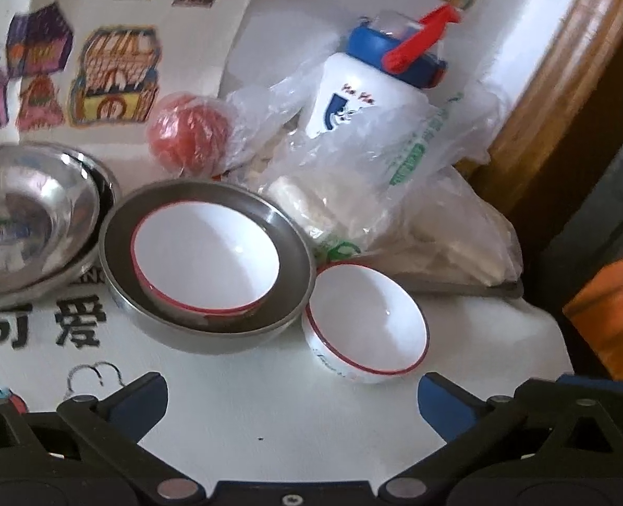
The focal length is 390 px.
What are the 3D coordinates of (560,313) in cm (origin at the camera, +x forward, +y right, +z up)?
(61.3, 46.6, -10.3)

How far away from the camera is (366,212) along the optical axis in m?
0.252

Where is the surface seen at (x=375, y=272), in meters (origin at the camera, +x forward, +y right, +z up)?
(0.274, 0.046, -0.014)

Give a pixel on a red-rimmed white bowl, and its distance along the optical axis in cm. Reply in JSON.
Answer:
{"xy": [205, 257], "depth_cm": 22.1}

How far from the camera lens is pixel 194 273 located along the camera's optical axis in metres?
0.208

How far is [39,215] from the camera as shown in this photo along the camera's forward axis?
22.8 centimetres

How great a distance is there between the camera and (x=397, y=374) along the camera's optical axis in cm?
21.4

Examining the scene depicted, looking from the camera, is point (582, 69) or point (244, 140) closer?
point (244, 140)

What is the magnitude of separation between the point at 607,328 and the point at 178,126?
2.362ft

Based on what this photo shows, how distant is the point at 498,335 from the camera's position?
0.333m

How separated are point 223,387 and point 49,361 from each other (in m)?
0.102

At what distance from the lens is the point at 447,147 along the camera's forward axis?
0.864ft

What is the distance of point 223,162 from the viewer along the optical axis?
0.312 meters

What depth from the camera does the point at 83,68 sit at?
0.270 metres

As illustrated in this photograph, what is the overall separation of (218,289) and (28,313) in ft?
0.396

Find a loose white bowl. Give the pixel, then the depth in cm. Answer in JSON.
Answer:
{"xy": [367, 325], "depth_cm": 26.5}

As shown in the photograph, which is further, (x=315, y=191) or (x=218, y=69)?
(x=218, y=69)

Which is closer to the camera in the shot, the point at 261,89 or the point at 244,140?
the point at 244,140

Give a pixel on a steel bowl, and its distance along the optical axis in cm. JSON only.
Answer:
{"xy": [205, 325], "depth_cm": 18.8}

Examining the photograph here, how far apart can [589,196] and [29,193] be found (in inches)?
29.41
